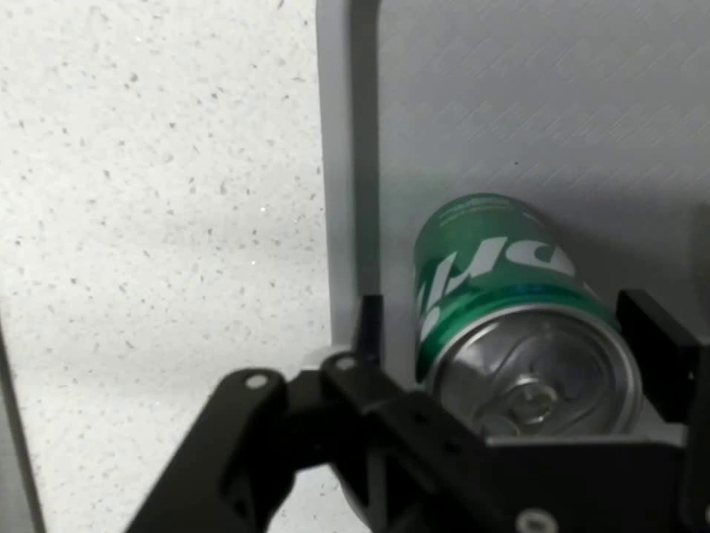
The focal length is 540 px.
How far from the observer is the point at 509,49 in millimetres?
196

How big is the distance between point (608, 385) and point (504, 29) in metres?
0.133

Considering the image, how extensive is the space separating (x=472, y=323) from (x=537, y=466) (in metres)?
0.047

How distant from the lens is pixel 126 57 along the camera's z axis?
0.702ft

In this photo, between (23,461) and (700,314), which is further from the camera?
(23,461)

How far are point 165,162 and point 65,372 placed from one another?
0.391ft

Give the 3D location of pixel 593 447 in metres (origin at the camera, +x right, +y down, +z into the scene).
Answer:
(0.041, 0.031, 0.090)

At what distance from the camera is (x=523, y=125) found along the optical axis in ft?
0.672

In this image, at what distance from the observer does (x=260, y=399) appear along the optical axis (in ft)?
0.357

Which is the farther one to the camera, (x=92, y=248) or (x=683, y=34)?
(x=92, y=248)

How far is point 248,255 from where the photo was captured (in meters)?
0.240

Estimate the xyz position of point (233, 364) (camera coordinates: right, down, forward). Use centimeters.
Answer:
(-5.7, 4.6, 26.1)

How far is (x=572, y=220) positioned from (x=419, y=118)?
7.6 cm

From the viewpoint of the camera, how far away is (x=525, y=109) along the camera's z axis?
203mm

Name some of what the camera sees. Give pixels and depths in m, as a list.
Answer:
- green Sprite can [485, 258]: 0.151 m
- grey tray [552, 89]: 0.199 m

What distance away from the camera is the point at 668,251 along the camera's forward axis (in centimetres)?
21.7

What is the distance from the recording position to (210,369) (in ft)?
0.863

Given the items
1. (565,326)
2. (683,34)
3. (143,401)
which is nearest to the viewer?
(565,326)
